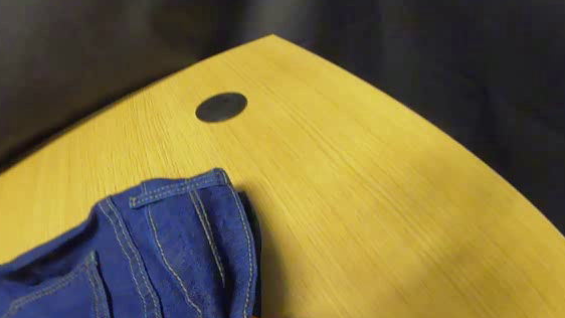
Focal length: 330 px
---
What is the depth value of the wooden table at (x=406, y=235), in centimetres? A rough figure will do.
20 cm from the camera.
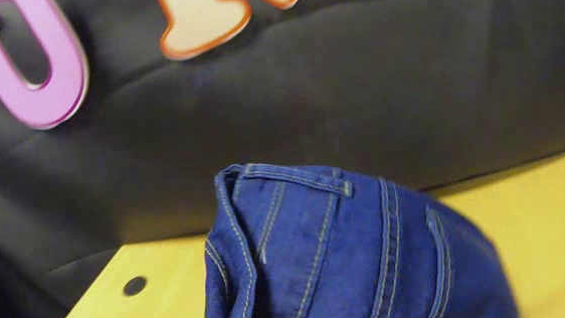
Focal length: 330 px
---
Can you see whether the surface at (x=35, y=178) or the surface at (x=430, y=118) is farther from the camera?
The surface at (x=35, y=178) sits farther back.
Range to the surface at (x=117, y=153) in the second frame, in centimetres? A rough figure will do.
Roughly 46 cm.
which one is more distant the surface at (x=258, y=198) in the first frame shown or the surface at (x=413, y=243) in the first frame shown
the surface at (x=258, y=198) in the first frame shown
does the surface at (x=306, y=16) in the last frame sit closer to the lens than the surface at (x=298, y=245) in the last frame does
No
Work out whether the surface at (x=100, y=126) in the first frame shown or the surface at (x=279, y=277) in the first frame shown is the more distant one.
The more distant is the surface at (x=100, y=126) in the first frame shown.
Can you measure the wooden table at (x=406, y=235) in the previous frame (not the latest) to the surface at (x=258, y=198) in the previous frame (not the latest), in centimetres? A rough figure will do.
About 11 cm.
